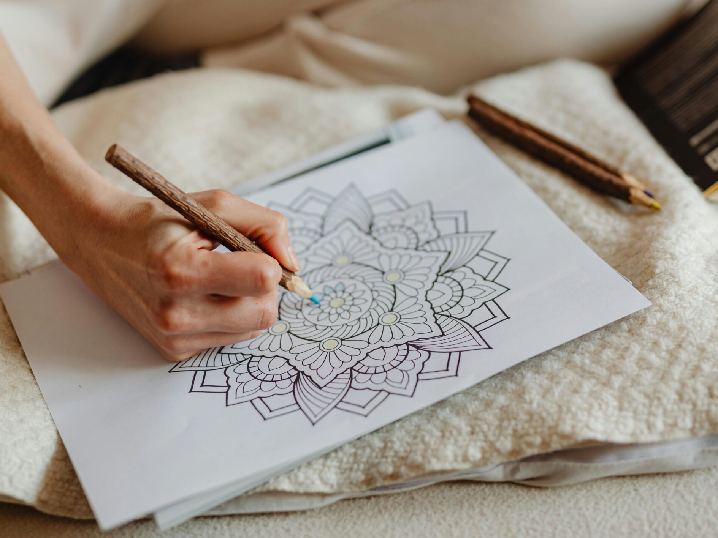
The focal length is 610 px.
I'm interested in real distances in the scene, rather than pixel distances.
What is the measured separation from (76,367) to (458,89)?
49 centimetres

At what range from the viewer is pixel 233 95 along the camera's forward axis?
2.18 feet

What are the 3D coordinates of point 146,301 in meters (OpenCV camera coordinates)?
(-0.14, 0.02, 0.40)

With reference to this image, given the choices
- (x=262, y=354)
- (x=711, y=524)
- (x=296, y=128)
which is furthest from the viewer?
(x=296, y=128)

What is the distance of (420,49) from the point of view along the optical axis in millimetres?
678

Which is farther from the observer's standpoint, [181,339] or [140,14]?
[140,14]

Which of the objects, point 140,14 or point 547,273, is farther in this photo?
point 140,14

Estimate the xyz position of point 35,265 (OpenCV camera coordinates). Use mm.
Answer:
(-273, -3, 530)

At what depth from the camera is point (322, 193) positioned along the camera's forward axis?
1.79ft

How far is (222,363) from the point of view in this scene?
428mm

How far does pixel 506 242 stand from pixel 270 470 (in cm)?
24

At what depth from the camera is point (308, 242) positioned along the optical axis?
0.52m

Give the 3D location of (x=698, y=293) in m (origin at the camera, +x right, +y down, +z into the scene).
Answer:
(0.24, 0.02, 0.42)

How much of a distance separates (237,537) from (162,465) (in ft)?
0.21

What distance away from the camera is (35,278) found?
51 centimetres

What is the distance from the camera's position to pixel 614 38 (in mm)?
663

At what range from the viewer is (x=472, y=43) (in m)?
0.66

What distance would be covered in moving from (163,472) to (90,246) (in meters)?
0.17

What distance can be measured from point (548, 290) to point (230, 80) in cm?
43

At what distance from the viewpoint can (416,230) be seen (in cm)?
51

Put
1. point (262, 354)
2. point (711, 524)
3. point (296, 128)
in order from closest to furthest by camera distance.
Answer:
point (711, 524) → point (262, 354) → point (296, 128)

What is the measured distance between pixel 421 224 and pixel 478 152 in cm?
10

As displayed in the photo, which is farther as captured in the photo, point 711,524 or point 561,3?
point 561,3
